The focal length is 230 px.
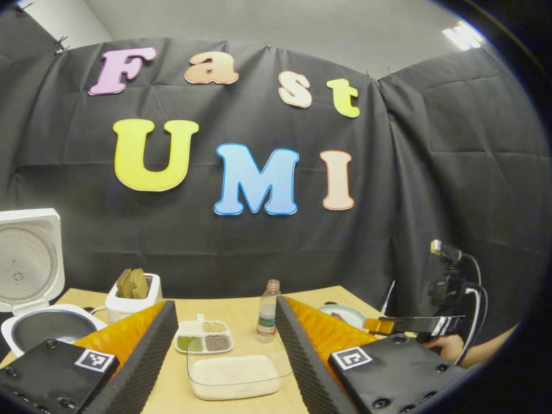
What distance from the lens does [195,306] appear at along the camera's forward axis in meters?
0.728

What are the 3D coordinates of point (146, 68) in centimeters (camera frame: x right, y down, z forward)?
(-53.2, -72.6, 69.1)

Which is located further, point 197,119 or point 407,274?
point 407,274

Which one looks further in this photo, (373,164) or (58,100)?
(373,164)

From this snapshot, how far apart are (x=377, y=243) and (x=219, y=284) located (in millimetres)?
839

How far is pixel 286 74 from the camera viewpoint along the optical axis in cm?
94.8

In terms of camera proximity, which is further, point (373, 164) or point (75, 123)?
point (373, 164)

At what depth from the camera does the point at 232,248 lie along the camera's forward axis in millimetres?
882

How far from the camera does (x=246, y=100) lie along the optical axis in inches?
34.62

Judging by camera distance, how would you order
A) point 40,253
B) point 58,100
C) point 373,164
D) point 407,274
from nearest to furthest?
point 40,253
point 58,100
point 407,274
point 373,164

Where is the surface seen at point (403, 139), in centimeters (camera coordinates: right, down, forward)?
(73.9, -41.2, 104.9)

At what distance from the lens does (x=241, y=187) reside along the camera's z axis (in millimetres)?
883

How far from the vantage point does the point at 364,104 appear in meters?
1.114

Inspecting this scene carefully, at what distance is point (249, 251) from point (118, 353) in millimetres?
860

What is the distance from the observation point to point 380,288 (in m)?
1.136

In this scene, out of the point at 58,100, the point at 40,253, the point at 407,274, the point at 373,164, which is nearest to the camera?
the point at 40,253

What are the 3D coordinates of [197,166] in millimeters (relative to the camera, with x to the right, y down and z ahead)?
(-302, -183, 816)

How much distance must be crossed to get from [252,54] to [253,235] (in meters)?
1.008

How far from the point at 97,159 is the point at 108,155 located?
0.163 feet

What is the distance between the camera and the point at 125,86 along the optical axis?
0.663 metres

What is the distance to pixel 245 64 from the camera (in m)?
0.867

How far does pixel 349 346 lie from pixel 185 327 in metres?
0.684

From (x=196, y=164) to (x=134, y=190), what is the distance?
0.274 meters
